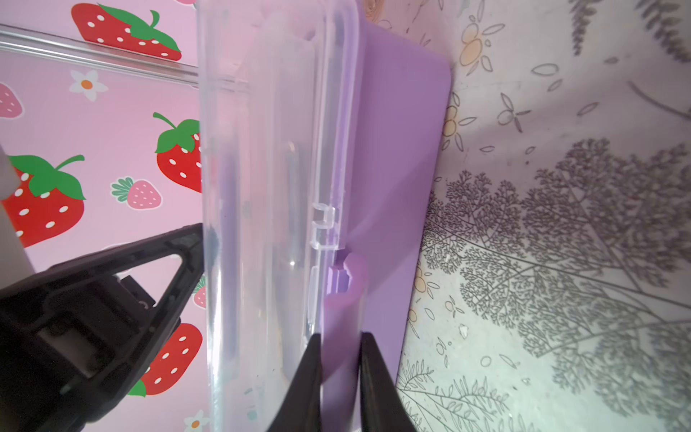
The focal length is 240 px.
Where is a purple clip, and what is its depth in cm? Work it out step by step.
Location: (344, 380)
Opposite edges: (322, 340), (359, 344)
Apparent span = sqrt((359 - 322)^2 + (344 - 340)^2) = 37 px
Physical span: about 1.2 cm
Distance = focal length * physical span / apparent span = 240 * 1.2 / 37 = 7.8 cm
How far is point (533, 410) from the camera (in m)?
0.107
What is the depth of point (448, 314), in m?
0.146
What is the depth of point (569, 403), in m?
0.096
